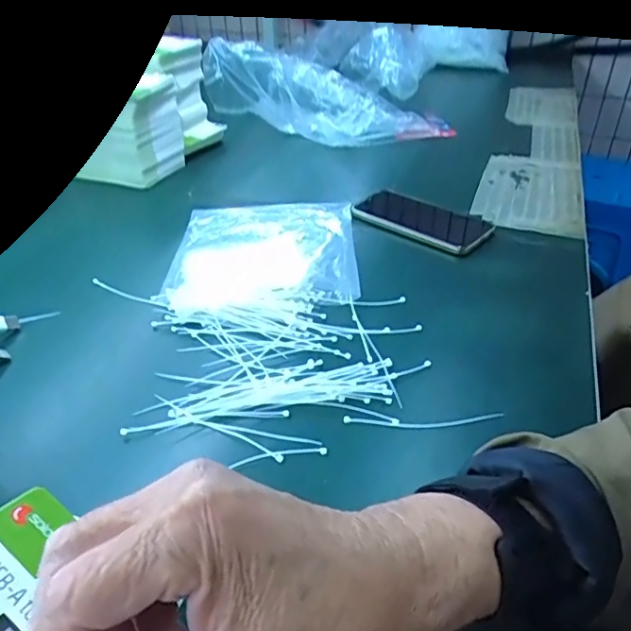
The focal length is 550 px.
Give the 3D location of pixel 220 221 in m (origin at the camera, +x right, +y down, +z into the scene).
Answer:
(-0.112, -0.111, 0.652)

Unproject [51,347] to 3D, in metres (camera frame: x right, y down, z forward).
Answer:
(-0.236, 0.028, 0.494)

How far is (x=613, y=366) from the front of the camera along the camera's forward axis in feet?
3.654

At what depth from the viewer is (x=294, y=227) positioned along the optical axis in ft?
2.088

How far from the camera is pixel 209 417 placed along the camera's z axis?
41.3 centimetres

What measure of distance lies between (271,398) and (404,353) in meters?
0.122

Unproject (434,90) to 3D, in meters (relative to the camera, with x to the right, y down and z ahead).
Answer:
(0.221, -0.417, 1.022)

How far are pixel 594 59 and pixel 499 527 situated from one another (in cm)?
132.5

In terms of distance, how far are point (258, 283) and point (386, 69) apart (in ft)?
2.244

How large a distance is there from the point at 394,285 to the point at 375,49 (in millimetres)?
718

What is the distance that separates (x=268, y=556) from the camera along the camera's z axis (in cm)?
17.5

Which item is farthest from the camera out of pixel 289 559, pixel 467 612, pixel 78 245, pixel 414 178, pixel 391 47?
pixel 391 47

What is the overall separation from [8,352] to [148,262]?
0.536 ft

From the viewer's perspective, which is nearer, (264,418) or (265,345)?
(264,418)

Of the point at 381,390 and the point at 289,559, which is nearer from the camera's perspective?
the point at 289,559

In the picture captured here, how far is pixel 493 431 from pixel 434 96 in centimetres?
79.1

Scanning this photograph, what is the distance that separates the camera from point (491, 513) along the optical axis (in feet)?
0.763

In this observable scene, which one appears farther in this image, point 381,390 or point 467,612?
point 381,390

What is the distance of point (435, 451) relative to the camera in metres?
0.396

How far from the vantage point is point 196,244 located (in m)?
0.609

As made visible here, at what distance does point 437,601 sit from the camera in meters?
0.201

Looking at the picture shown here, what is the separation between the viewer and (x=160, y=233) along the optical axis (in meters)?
0.637

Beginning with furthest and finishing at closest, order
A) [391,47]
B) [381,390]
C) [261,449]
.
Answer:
1. [391,47]
2. [381,390]
3. [261,449]
